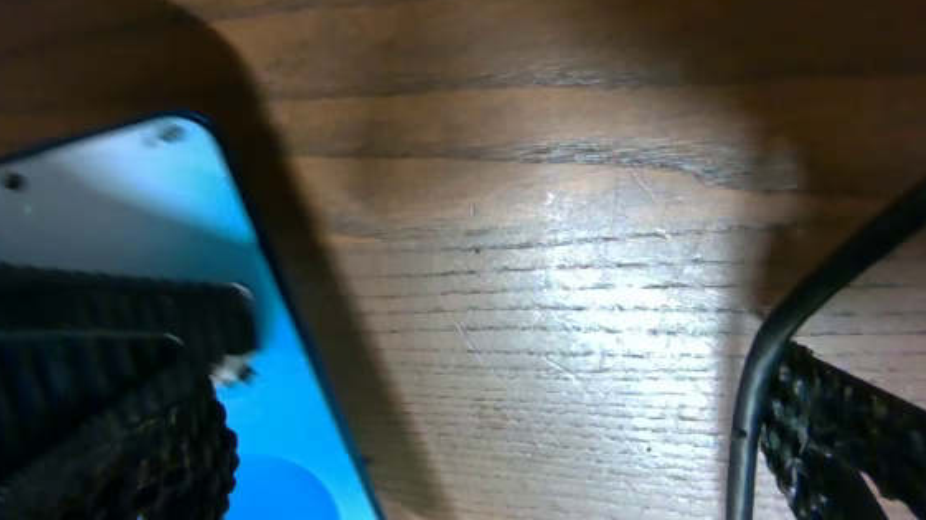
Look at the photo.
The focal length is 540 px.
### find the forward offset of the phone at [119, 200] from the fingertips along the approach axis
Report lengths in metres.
0.030 m.

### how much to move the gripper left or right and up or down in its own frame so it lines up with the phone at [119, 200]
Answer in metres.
Left 0.074 m; up 0.029 m.

